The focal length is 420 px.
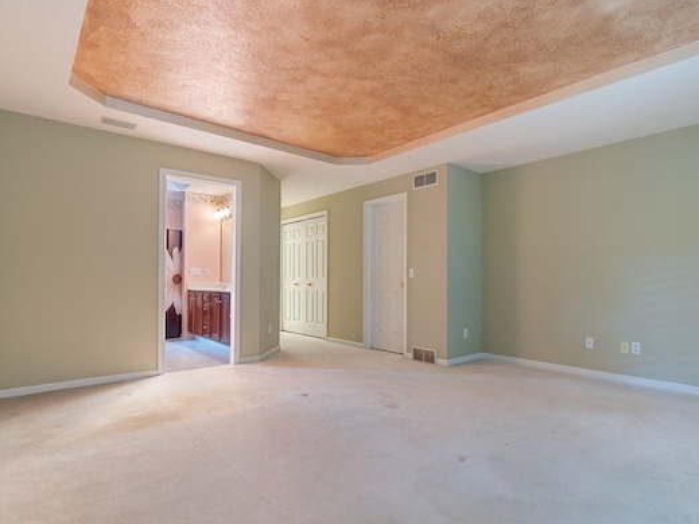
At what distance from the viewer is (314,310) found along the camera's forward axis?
745cm

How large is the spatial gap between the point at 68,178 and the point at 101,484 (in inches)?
118

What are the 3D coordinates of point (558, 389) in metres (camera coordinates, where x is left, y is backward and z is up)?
(-2.01, -3.94, -1.23)

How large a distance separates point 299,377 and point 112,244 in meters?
2.31

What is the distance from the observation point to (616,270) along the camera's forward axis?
14.3 ft

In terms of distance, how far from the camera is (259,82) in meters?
3.32

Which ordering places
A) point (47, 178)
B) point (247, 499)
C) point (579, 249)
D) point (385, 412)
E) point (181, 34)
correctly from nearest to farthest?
1. point (247, 499)
2. point (181, 34)
3. point (385, 412)
4. point (47, 178)
5. point (579, 249)

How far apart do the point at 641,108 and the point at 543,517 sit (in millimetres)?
3337

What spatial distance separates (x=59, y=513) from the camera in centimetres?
192

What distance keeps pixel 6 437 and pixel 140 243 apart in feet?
6.87

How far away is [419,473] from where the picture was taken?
2266mm

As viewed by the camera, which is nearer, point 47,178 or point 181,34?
point 181,34

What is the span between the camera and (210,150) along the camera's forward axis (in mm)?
4826

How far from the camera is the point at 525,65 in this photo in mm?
2968

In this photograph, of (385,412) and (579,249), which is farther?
(579,249)

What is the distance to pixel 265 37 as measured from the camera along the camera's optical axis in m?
2.67

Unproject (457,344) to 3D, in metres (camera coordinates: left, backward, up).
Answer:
(-1.37, -5.23, -1.04)

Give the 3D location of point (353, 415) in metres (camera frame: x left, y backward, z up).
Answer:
(-0.04, -3.22, -1.18)

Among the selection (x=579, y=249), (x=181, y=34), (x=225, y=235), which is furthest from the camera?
(x=225, y=235)

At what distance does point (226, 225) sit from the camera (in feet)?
26.4

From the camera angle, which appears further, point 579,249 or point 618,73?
point 579,249

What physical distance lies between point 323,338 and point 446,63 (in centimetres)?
511

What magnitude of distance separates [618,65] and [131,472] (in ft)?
13.3
